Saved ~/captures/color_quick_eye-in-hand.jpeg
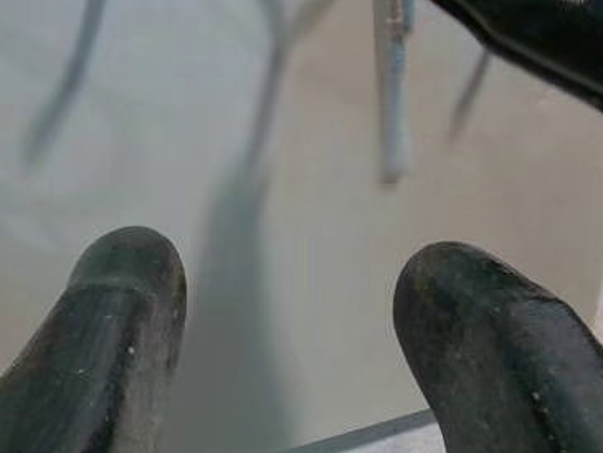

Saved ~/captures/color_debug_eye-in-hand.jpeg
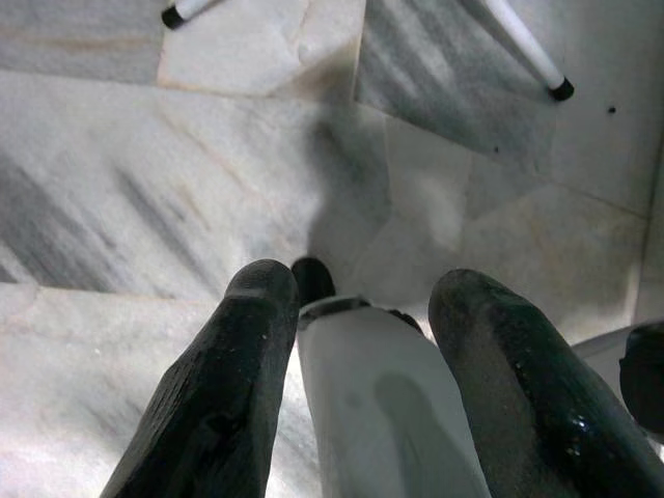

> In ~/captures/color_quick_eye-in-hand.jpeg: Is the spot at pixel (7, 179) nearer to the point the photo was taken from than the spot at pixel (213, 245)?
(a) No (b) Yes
(b) Yes
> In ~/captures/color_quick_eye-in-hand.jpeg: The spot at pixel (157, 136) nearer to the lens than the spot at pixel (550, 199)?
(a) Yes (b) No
(a) Yes
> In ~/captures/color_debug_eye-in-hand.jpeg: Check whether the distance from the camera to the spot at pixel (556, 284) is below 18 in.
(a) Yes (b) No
(b) No
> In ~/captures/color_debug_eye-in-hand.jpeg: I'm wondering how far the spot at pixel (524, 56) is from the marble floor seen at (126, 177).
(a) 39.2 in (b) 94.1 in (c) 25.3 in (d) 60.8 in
(c) 25.3 in
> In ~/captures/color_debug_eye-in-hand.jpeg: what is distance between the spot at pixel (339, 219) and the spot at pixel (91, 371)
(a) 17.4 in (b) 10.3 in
(a) 17.4 in
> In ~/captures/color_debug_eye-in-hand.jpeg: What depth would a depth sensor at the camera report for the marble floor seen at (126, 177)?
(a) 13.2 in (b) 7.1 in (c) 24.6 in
(c) 24.6 in
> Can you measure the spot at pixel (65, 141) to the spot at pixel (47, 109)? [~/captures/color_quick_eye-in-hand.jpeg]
0.3 in
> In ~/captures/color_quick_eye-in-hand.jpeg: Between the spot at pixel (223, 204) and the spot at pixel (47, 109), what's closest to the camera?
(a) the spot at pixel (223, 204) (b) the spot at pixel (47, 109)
(b) the spot at pixel (47, 109)
